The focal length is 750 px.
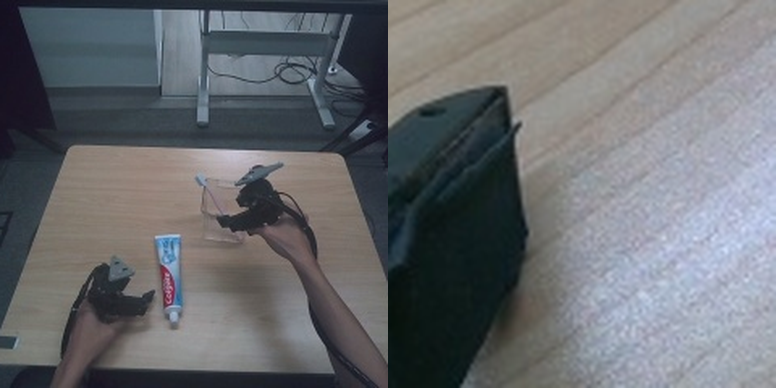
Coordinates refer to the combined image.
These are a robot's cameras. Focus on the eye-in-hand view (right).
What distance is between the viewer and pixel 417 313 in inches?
2.94

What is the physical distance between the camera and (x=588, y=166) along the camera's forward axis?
0.363 ft

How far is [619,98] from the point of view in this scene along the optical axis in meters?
0.114

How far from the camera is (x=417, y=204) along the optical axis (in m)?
0.074

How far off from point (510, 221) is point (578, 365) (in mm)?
21

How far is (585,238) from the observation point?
0.351ft

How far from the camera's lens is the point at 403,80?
122mm

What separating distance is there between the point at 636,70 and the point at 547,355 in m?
0.044

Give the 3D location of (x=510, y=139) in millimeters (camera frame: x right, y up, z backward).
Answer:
(-8, 7, -93)

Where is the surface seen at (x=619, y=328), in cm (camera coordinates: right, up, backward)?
(0.5, -1.8, -10.1)

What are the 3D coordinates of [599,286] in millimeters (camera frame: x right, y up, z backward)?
(3, -12, -104)

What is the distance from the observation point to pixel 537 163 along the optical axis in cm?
11.2

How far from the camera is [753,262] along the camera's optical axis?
0.101 m

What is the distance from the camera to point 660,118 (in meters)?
0.111

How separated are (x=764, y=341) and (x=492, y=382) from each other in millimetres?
35

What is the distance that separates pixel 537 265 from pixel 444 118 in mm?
29
